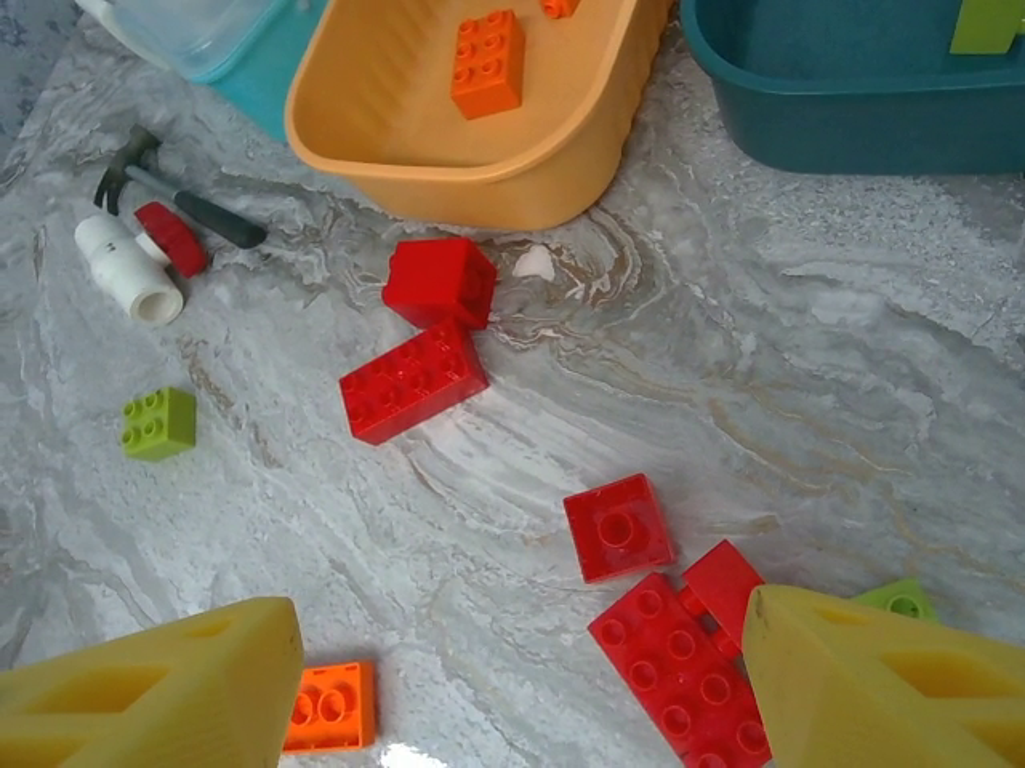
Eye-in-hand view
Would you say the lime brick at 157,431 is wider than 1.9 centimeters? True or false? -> True.
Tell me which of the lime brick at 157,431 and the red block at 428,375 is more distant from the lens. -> The lime brick.
